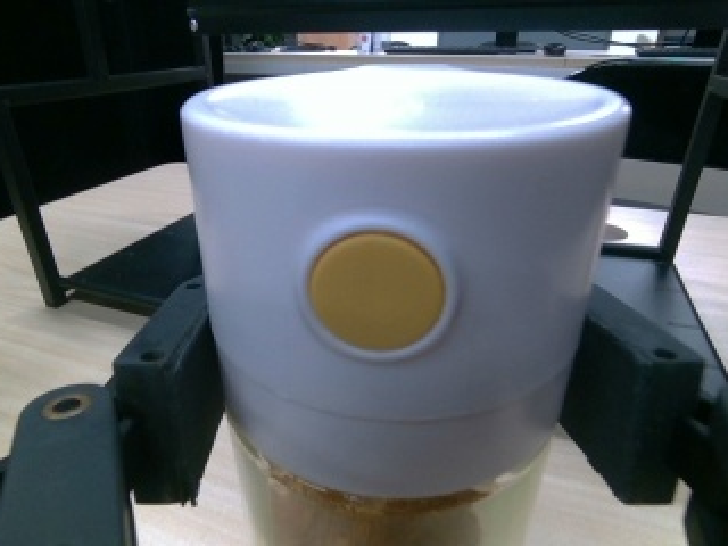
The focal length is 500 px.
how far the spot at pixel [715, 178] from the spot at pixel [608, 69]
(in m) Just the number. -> 0.76
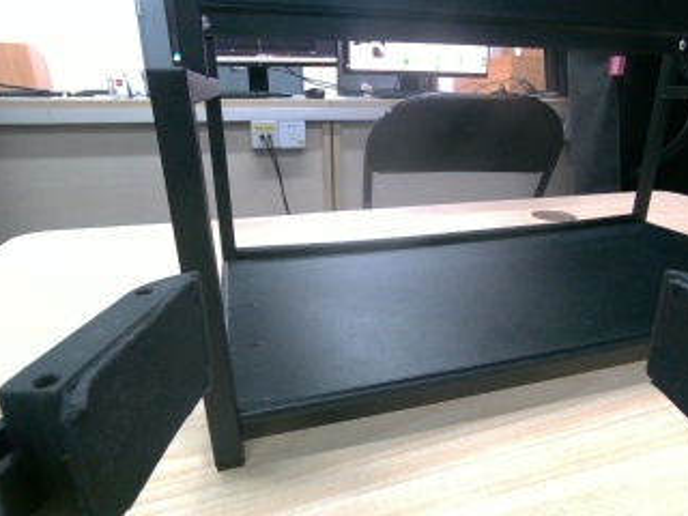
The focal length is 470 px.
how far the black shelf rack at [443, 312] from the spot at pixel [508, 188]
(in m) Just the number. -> 1.56
